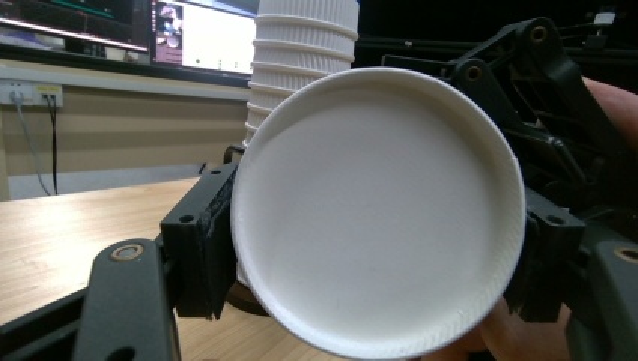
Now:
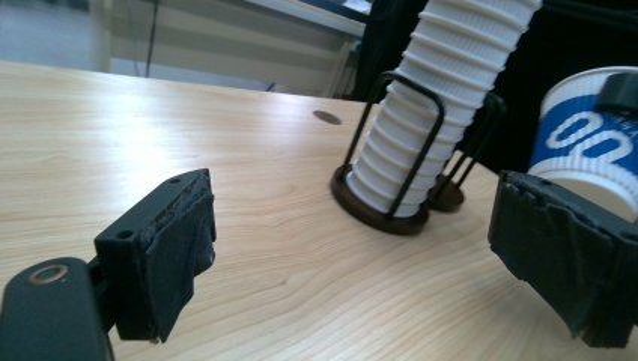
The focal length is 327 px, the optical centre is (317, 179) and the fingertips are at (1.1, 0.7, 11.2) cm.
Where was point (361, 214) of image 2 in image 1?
[246, 304]
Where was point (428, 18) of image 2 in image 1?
[258, 66]
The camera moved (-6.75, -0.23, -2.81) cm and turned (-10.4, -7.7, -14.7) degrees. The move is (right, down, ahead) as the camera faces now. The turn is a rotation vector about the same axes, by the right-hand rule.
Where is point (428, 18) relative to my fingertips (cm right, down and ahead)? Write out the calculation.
Same point in image 1: (258, 66)
Lens distortion: small
Without the rotation = (258, 66) rotated by (10.4, 7.7, 14.7) degrees = (340, -10)
Disparity in x = 340 - 428 = -88 px
Pixels from centre = 340 - 317 = 23 px
Depth = (focal length · move right - pixels from centre · move ahead) / disparity = (327 · (-6.75) - 23 · (-2.81)) / (-88) = (-2207.25 - (-64.63)) / (-88) = -2142.62 / (-88) = 24.3 cm
Right of the camera = (x - centre x) · depth / focal length = (428 - 317) · 24.3 / 327 = 8.2 cm
Down from the camera = (y - centre y) · depth / focal length = (18 - 179) · 24.3 / 327 = -12.0 cm
From the fingertips = (right, down, depth) - fingertips = (8.2, -12.0, 24.3) - (1.1, 0.7, 11.2) = (7.1, -12.7, 13.1) cm
Is that point where the fingertips would close? no
